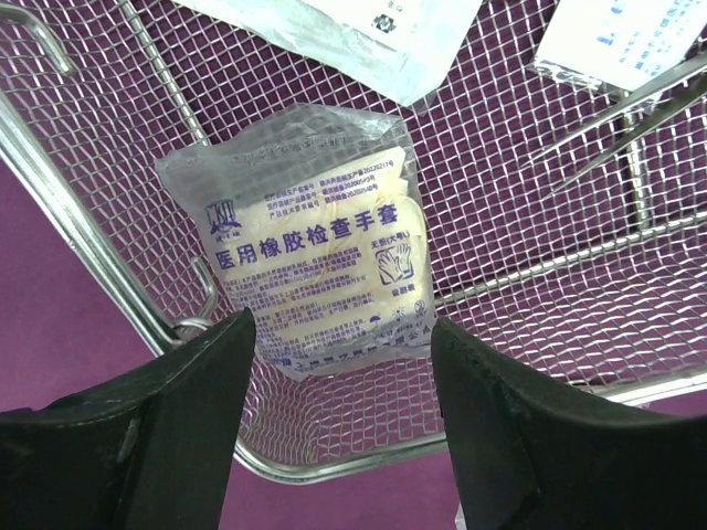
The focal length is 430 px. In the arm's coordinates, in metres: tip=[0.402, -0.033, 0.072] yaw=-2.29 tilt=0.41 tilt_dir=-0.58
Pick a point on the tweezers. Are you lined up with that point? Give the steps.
Tweezers: pixel (671, 77)
Where the gripper would land: (344, 288)
Gap right in the picture ≈ 0.110 m
Gap up in the picture ≈ 0.076 m
Picture right, in the arm's axes = (cos(yaw), sin(yaw)) = (cos(-2.29), sin(-2.29)) = (-0.659, -0.752)
Picture up, in the arm's axes = (-sin(yaw), cos(yaw)) = (0.752, -0.659)
Move = gap right × picture right + gap up × picture up = 0.110 × (-0.659, -0.752) + 0.076 × (0.752, -0.659) = (-0.015, -0.133) m
Goal = tip + move = (0.402, -0.033) + (-0.015, -0.133) = (0.387, -0.166) m
Length of the move = √((-0.015)² + (-0.133)²) = 0.134 m
Lined up (within 0.02 m)? 0.134 ≥ 0.02, so no
